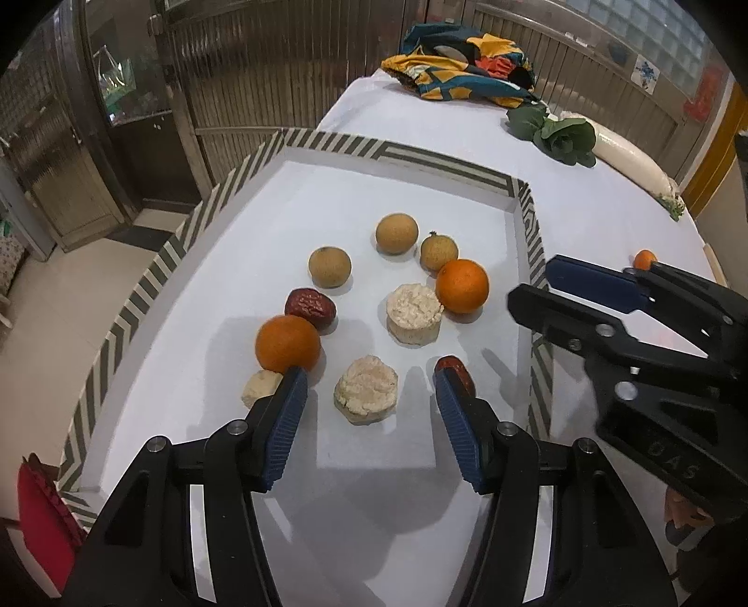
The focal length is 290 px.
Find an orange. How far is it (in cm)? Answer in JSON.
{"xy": [461, 279], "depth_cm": 15.1}
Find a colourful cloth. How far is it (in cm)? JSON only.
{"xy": [448, 62], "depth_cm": 34.2}
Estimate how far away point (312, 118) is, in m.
0.678
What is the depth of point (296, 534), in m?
0.101
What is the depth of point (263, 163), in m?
0.211
